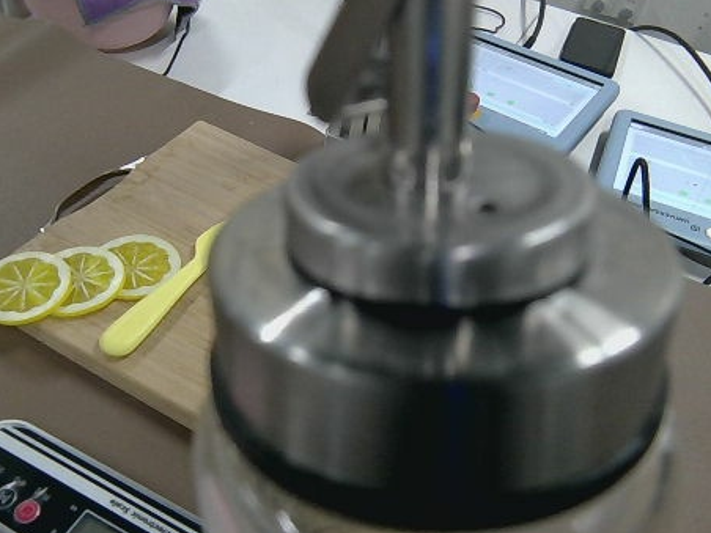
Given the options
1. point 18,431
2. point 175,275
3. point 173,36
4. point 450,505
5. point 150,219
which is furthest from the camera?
point 173,36

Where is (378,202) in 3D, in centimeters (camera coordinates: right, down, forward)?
(0.7, -2.0, 22.5)

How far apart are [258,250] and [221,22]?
821 mm

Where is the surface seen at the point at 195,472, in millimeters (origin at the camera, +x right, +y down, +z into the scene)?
(-86, 111, 390)

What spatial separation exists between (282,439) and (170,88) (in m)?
0.514

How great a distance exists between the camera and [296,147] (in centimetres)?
61.6

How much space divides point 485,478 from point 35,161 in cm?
48.0

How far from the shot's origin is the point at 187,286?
469mm

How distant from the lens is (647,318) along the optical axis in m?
0.332

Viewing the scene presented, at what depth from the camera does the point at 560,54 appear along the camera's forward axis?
3.398 feet

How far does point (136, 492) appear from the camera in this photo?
365 millimetres

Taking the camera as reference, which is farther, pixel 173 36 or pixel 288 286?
pixel 173 36

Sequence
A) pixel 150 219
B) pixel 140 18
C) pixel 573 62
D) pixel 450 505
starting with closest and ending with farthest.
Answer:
pixel 450 505, pixel 150 219, pixel 140 18, pixel 573 62

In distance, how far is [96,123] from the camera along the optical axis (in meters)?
0.618

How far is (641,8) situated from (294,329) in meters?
2.308

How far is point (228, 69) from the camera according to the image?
0.906 meters

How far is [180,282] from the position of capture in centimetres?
46.9

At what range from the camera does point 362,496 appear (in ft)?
0.714

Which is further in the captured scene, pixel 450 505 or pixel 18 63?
pixel 18 63

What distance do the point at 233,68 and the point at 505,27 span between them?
0.426 meters

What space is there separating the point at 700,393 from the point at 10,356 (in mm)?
444

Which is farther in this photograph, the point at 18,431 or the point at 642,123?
the point at 642,123

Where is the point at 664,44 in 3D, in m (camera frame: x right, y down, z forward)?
(0.469, -0.337, 1.110)
